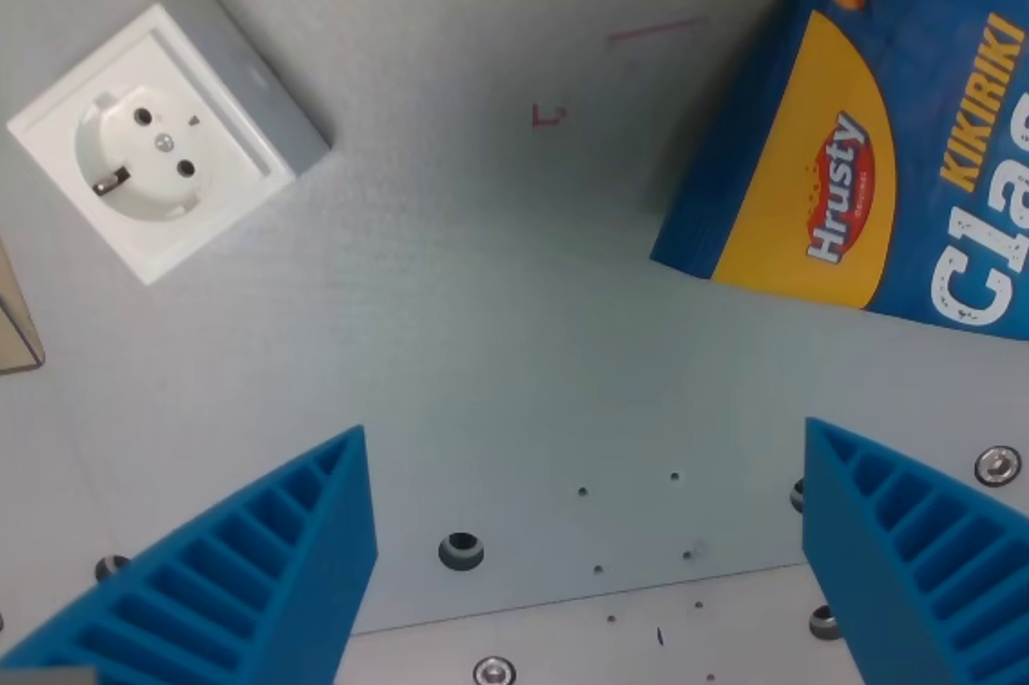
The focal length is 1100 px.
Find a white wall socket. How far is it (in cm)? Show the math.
Pixel: (169, 133)
Edge pixels: (74, 206), (263, 62)
Span in pixels = √((263 - 74)² + (206 - 62)²) = 238 px
Actual span ≈ 7.3 cm
Depth = focal length · actual span / span in pixels = 1100 · 7.3 / 238 = 33.7 cm
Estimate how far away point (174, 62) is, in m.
0.32
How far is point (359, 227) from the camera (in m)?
0.38
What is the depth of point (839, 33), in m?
0.33
